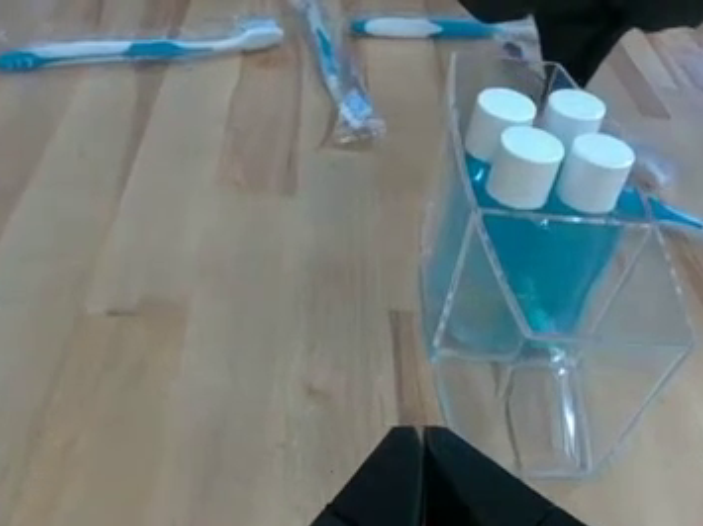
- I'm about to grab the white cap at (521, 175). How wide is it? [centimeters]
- I'd estimate 2.2 cm.
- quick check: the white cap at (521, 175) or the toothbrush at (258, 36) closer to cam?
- The white cap is nearer.
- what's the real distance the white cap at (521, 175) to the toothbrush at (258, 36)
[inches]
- Just about 12.0 in.
